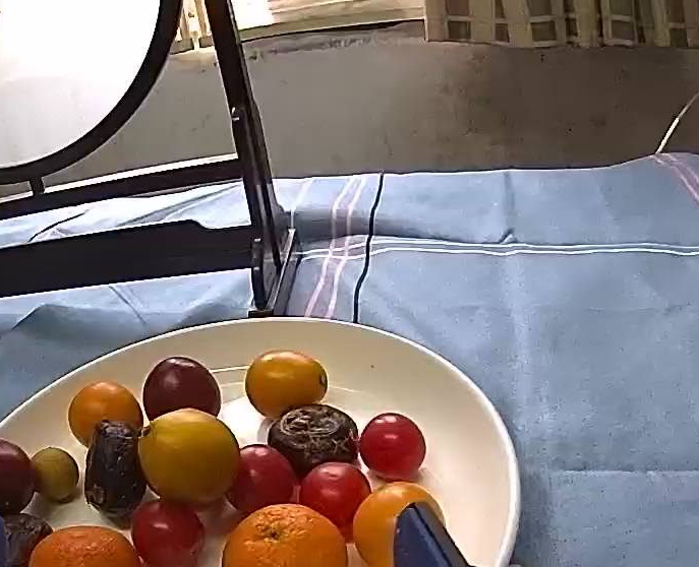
Between point column 279, row 53 and point column 64, row 162, the one lying at greater depth is point column 279, row 53.
Of point column 71, row 1 and point column 504, row 123, the camera is closer to point column 71, row 1.
In the depth comparison of point column 586, row 276 and point column 511, row 193, the closer one is point column 586, row 276.
The camera is separated from point column 471, row 454 by 10.4 inches.
